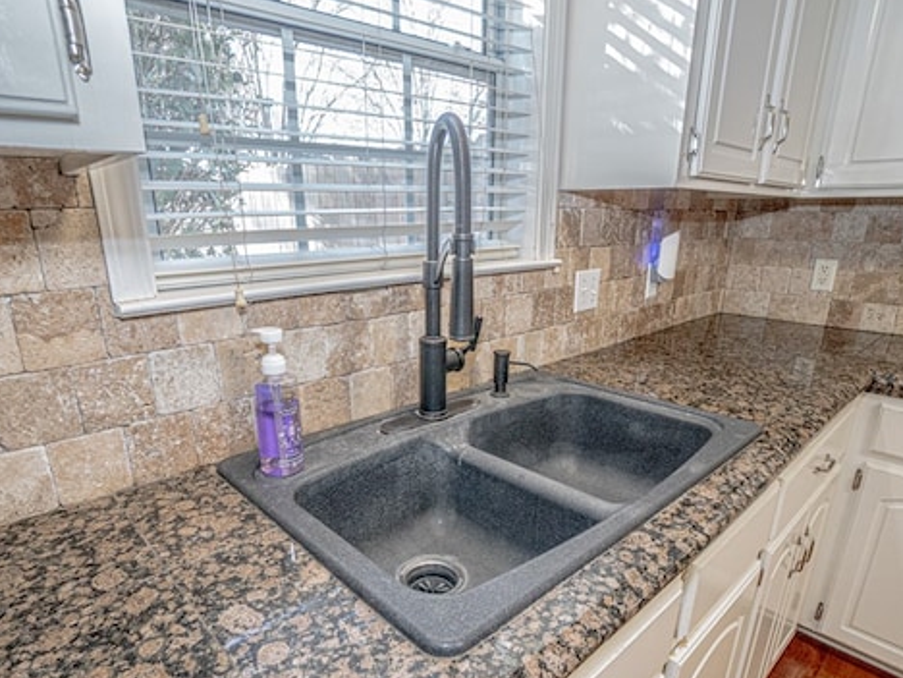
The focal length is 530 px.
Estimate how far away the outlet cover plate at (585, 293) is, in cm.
150.5
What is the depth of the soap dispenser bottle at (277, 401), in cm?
81.7
